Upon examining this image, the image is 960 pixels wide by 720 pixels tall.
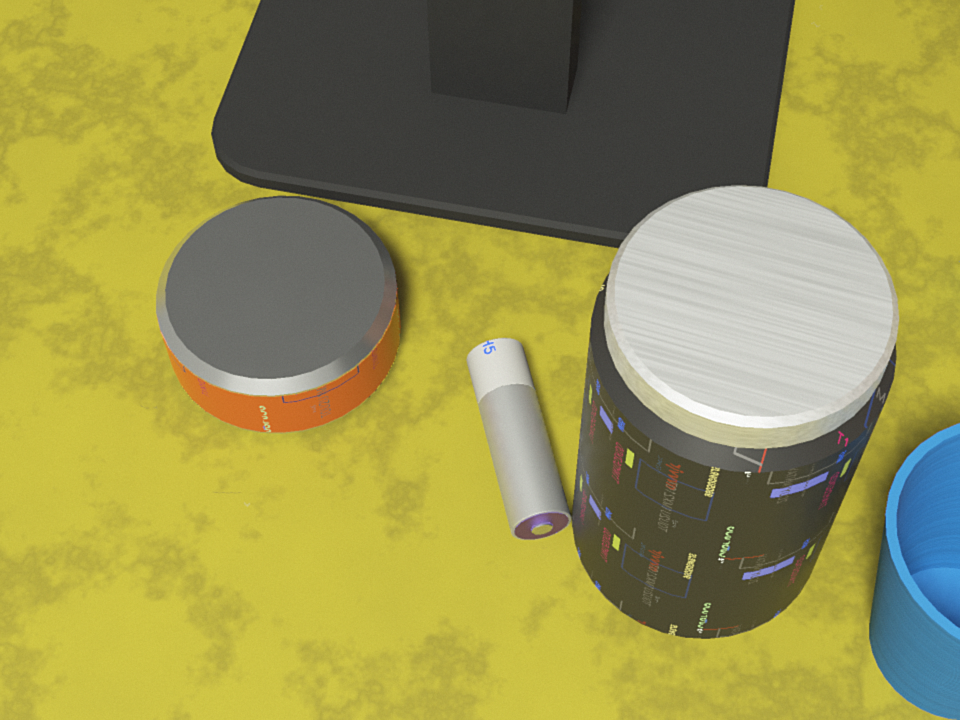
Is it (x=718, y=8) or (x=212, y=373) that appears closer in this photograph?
(x=212, y=373)

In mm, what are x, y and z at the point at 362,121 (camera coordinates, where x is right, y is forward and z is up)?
(-47, 615, 95)

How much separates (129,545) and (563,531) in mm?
149

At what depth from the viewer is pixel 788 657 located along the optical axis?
0.51m

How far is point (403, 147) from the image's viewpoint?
1.996 feet

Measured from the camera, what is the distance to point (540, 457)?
52.5cm

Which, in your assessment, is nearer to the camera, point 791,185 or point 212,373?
point 212,373

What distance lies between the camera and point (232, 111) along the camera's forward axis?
0.62 metres

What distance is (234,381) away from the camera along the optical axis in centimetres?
52.6

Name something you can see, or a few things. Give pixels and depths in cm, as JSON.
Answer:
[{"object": "can", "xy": [280, 313], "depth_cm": 53.8}]

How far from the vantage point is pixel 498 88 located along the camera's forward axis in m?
0.61

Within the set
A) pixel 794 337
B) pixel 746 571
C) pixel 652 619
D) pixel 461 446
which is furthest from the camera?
pixel 461 446

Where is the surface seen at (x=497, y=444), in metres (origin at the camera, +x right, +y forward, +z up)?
(0.006, 0.531, -0.029)

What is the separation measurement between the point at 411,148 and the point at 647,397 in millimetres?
235

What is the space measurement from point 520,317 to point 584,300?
0.03m

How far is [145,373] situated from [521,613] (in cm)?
16.5

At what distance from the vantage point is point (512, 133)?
24.08 inches

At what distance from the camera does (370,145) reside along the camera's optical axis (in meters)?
0.61
